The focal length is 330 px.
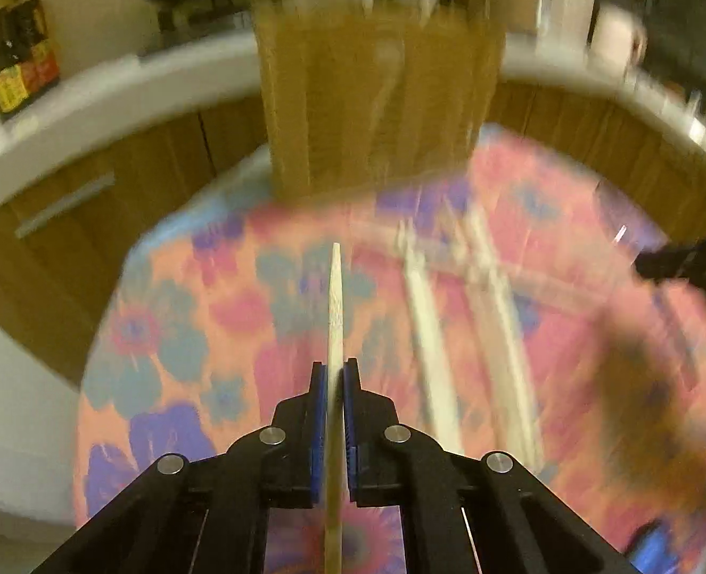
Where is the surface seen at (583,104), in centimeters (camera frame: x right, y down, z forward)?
(59.5, -46.4, 58.3)

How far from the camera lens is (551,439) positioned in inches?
5.66

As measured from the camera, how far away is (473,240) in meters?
0.23

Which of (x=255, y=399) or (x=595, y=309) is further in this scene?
(x=595, y=309)

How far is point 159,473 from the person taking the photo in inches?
2.27

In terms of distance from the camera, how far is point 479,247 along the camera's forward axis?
0.22m

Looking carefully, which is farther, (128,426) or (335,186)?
(335,186)

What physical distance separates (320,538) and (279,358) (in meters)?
0.10

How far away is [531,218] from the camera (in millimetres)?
253

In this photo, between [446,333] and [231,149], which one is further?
[231,149]

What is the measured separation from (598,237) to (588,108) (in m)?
0.68

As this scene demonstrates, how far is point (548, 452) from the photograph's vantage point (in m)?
0.14

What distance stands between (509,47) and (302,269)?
0.48m

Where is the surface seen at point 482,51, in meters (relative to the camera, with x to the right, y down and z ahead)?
(0.099, -0.174, 0.182)

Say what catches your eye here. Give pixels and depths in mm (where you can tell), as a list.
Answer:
- wooden chopstick (336, 305)
- tan slotted basket (379, 97): 187 mm
- floral cloth (209, 342): 168 mm
- sauce bottle (17, 65)
- white counter (87, 97): 179 mm

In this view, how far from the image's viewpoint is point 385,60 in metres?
0.17

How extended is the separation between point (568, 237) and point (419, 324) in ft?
0.58

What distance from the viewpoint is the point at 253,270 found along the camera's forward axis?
0.658 ft
